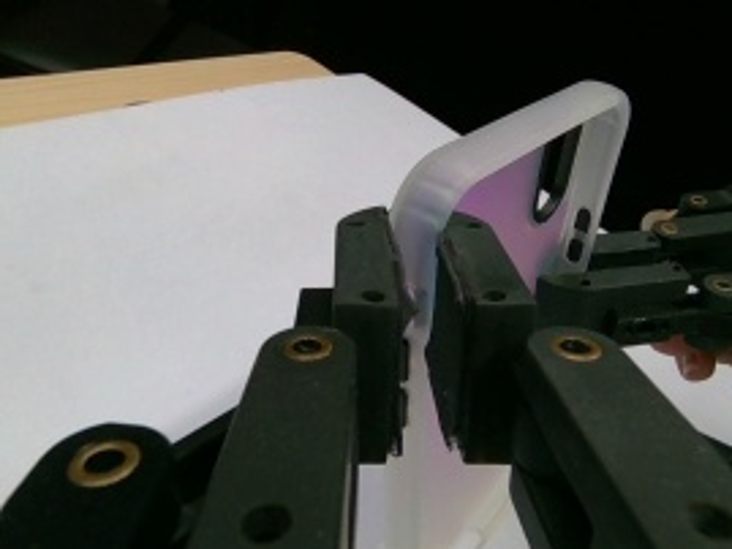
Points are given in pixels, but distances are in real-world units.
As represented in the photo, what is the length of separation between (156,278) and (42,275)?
0.184 feet

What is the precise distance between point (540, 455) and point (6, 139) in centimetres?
40.9

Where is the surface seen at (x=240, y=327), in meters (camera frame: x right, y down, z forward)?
(-0.067, 0.028, 0.319)

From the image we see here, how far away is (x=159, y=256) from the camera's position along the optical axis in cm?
34.0

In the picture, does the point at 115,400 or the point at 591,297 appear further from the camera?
the point at 115,400

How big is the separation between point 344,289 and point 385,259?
11 millimetres

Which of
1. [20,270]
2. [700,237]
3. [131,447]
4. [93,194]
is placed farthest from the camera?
[93,194]

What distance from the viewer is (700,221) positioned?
0.184 m

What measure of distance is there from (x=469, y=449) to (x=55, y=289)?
0.915ft

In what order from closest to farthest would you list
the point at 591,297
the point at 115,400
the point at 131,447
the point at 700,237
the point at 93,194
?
the point at 131,447 < the point at 591,297 < the point at 700,237 < the point at 115,400 < the point at 93,194

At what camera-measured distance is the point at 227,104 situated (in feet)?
1.617

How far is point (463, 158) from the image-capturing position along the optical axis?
0.337 ft

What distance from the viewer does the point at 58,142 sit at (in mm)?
390

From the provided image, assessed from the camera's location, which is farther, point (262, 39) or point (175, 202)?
point (262, 39)

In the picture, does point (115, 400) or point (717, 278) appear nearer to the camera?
point (717, 278)

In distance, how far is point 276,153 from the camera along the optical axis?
1.508ft

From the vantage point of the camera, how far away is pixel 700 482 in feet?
0.167

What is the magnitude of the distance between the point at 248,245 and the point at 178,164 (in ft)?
0.301

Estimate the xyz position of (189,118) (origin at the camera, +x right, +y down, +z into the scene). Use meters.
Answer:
(-0.139, -0.123, 0.461)

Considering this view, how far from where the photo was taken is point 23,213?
0.334 metres

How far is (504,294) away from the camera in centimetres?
8.0

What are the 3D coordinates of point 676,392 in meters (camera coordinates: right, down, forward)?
(0.205, 0.078, 0.388)

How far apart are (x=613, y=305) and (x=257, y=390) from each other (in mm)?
120
